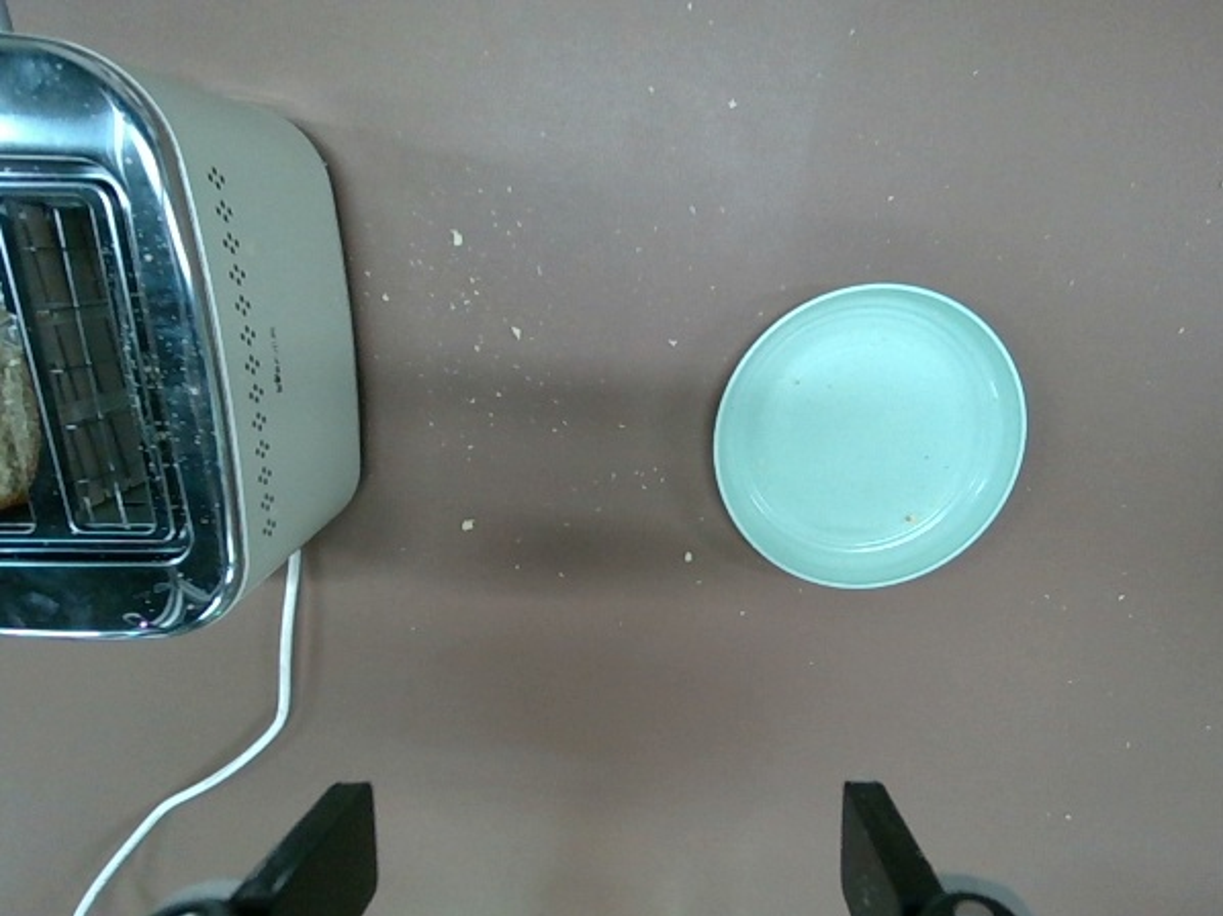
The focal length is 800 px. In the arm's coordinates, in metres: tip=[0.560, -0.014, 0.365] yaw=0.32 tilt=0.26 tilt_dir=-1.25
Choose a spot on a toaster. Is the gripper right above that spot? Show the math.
Toaster: at (174, 358)
Going straight down, the gripper lands at: (643, 401)
Offset right in the picture ≈ -0.185 m
Offset up in the picture ≈ 0.064 m
Picture right, in the arm's axes = (cos(yaw), sin(yaw)) = (cos(0.32), sin(0.32)) = (0.949, 0.315)
Picture up, in the arm's axes = (-sin(yaw), cos(yaw)) = (-0.315, 0.949)
Move = offset right × picture right + offset up × picture up = -0.185 × (0.949, 0.315) + 0.064 × (-0.315, 0.949) = (-0.196, 0.002) m
Goal = tip + move = (0.560, -0.014) + (-0.196, 0.002) = (0.364, -0.012) m
Distance to move = √((-0.196)² + 0.002²) = 0.196 m
Lined up (within 0.02 m)? 0.196 ≥ 0.02, so no
